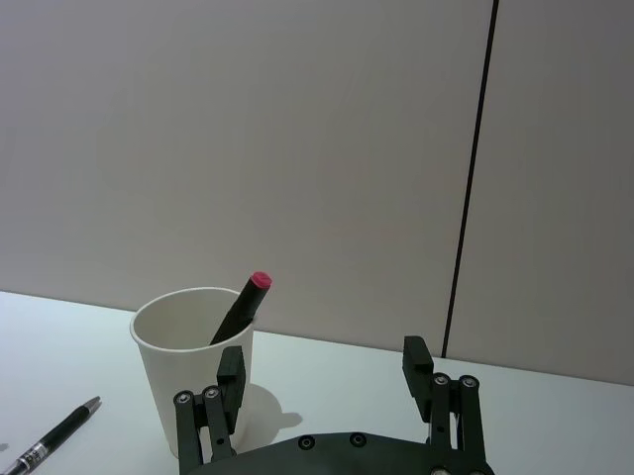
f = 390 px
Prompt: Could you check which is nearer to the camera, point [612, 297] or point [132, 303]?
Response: Point [612, 297]

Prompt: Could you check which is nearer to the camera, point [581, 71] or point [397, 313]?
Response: Point [581, 71]

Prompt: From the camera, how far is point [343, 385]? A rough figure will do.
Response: 38 cm

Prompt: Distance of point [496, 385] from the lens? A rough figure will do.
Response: 38 cm

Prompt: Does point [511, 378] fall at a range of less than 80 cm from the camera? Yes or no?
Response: Yes

